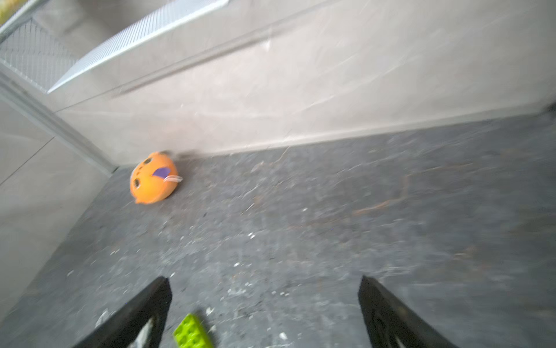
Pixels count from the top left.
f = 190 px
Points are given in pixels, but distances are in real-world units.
What's the straight distance from the spot at (429, 25) over to the spot at (307, 270)? No need to be exact.
Looks like 356 mm.

Taking the spot at (123, 313) as the closer one, how much farther is the spot at (307, 270)? No need to be exact.
Estimated 223 mm.

How far is the spot at (206, 119) away from the spot at (123, 313)? No need to be exact.
About 448 mm.

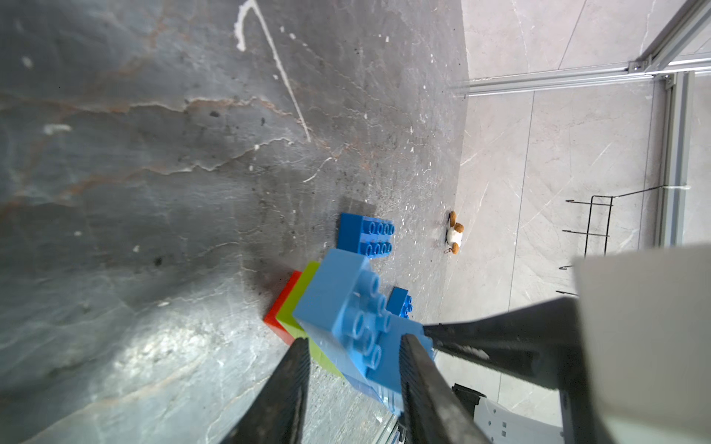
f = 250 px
What's the straight distance from the spot at (360, 273) over to the spot at (349, 42)? No need to be exact.
Looks like 152 mm.

Taking the spot at (226, 365) as the closer one, how much farther is the spot at (349, 42)? No need to be exact.
Estimated 59 mm.

How far is the spot at (391, 93) away from the spot at (132, 421)? No need to be exact.
About 268 mm.

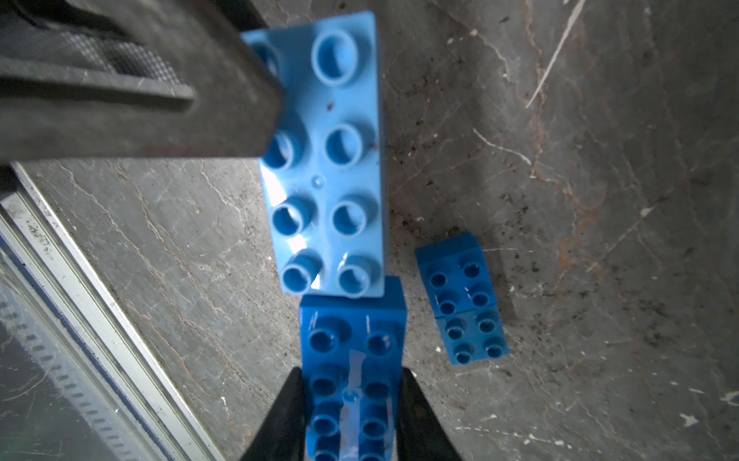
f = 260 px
What's the straight distance from the spot at (451, 186) over to the spot at (88, 176)? No need to be exact.
Looks like 225 mm.

Taking the spot at (310, 93) as the closer one, how much farther is the spot at (66, 446)? No need to be exact.
Estimated 205 mm.

How far is the spot at (333, 135) away from the spot at (413, 61)? No need to be exact.
About 83 mm.

